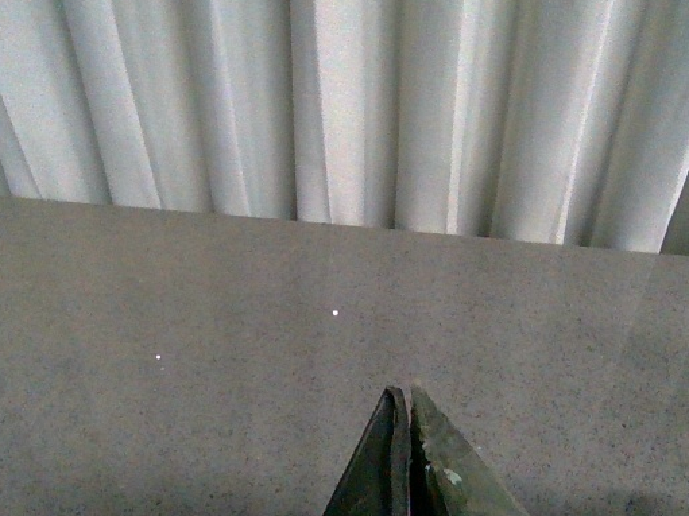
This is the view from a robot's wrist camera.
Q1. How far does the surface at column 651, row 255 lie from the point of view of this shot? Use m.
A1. 0.670 meters from the camera.

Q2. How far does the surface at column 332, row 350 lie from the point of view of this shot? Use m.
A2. 0.500 meters from the camera.

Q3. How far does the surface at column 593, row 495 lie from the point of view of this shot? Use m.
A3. 0.352 meters from the camera.

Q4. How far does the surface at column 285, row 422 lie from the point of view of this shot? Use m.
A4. 0.419 meters from the camera.

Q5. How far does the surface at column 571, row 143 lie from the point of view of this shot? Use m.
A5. 0.619 meters from the camera.

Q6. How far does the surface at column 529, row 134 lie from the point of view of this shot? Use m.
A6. 0.625 meters from the camera.

